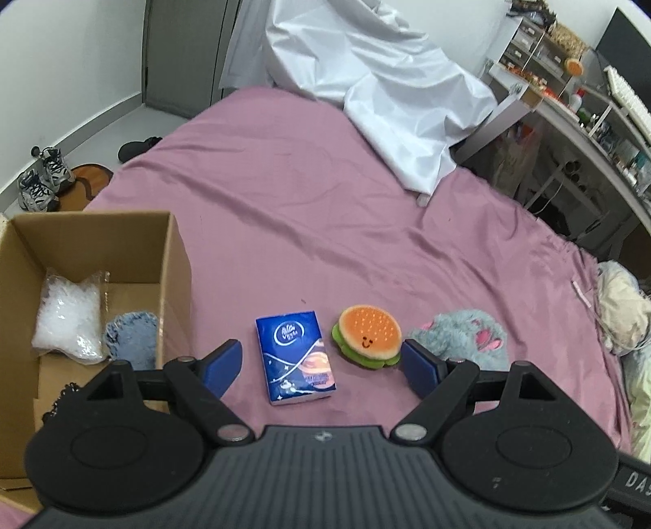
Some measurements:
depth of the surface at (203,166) 33.0 centimetres
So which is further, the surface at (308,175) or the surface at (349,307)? the surface at (308,175)
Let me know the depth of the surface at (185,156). 33.2 centimetres
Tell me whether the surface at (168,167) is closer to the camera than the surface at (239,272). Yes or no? no
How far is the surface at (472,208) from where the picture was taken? 43.0 centimetres
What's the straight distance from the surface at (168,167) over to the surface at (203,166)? 4.3 centimetres
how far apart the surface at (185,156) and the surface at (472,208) 42.2 centimetres
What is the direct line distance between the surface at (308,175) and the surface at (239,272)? 16.9 centimetres
